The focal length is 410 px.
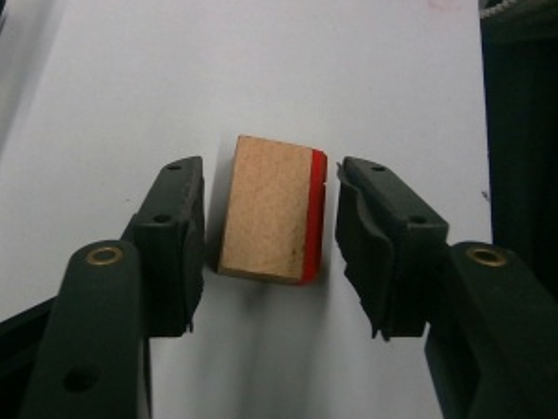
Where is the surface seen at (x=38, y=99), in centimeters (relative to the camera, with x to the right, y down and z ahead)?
(-7.2, -3.3, 11.4)

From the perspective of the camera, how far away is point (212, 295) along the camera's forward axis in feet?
0.36

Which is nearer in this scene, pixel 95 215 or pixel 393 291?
pixel 393 291

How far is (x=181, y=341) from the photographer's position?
10.5 cm

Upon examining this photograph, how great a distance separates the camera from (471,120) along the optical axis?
0.474ft

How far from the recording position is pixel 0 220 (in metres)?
0.10

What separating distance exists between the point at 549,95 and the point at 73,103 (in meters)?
0.22

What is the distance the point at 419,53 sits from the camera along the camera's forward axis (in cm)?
14.8

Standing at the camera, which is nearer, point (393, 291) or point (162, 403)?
point (393, 291)

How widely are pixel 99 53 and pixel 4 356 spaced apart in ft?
0.32

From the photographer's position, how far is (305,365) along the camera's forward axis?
0.361ft

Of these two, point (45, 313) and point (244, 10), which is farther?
point (244, 10)

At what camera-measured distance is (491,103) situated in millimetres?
213

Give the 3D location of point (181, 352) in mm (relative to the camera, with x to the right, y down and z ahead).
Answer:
(-26, 37, 104)

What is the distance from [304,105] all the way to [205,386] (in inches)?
3.50

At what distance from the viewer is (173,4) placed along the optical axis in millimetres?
133

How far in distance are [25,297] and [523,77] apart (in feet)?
0.81
